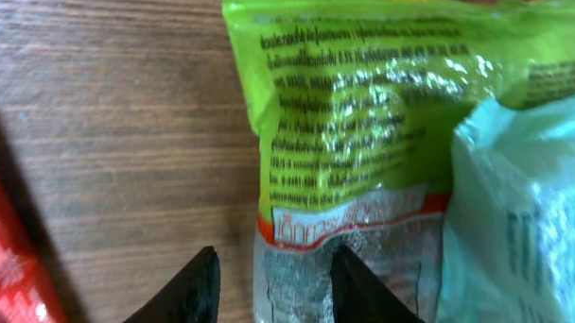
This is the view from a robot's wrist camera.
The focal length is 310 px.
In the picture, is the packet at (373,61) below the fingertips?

no

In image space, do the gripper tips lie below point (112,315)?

no

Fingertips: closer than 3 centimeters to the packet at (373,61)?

no

